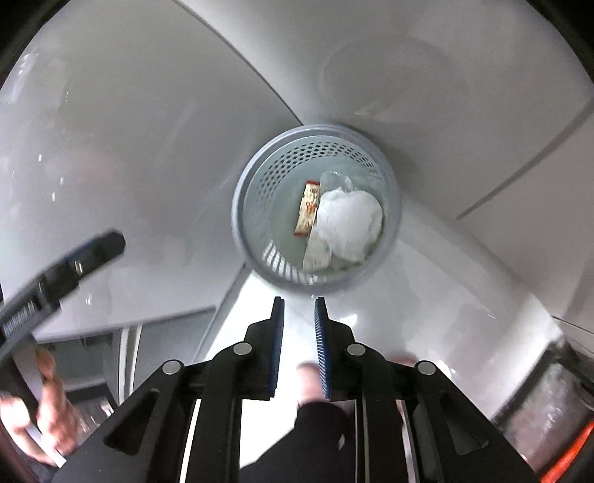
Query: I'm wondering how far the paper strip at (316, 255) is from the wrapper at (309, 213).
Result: Estimated: 9.6 cm.
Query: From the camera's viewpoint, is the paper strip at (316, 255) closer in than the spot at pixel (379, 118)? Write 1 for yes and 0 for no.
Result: 0
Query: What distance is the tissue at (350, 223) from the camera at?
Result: It's about 45.5 cm away.
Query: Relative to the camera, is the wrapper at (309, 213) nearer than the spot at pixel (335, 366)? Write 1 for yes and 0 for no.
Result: 0
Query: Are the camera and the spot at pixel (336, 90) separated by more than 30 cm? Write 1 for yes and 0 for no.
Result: 0
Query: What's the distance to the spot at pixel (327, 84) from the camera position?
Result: The depth is 21.2 cm.
